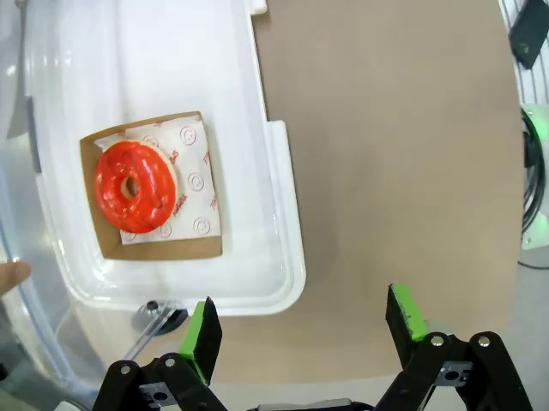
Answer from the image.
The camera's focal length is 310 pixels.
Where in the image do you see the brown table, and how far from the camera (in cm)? (x=386, y=171), 28.0 centimeters
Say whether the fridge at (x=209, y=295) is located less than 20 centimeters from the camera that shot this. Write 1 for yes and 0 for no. The camera can't see the fridge from here.
